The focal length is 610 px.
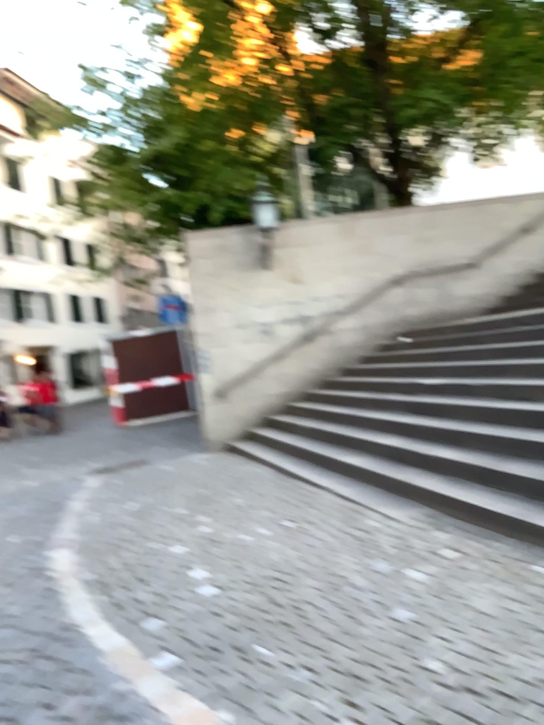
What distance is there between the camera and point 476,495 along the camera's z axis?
4.18 meters

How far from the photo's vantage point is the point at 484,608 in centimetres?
289

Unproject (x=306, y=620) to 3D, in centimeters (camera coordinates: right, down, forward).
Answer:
(18, 134, 307)

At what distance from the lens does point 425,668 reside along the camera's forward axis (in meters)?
2.45

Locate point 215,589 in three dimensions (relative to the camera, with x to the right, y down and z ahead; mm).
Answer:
(-333, 1409, 3664)

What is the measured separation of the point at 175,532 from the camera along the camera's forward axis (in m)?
4.78

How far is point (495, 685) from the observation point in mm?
2256

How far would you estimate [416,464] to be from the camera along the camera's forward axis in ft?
16.2

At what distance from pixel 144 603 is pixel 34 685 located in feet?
2.80

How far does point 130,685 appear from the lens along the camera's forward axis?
2.77 metres

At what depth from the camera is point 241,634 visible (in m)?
3.05

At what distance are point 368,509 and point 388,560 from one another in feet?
3.04

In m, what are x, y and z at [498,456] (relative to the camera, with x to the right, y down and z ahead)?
(1.73, 0.77, 4.62)

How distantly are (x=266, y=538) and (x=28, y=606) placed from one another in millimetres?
1594

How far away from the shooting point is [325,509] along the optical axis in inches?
184
